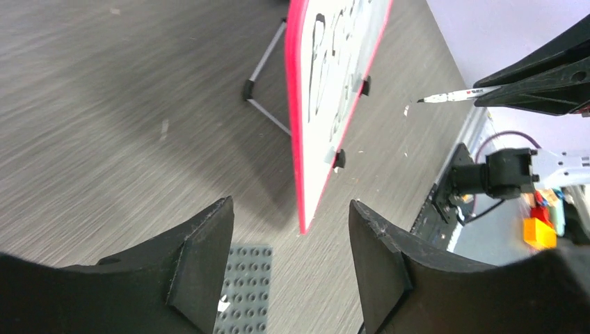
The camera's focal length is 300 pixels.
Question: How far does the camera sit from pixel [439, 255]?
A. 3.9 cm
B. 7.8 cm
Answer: B

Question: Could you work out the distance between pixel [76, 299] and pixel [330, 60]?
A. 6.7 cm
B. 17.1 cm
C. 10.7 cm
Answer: B

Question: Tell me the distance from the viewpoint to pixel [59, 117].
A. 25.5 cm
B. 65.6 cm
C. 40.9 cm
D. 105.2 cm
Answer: A

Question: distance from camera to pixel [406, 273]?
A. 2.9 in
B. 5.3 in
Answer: A

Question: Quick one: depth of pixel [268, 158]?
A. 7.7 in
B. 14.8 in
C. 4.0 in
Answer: B

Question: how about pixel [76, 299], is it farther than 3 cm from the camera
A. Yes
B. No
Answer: A

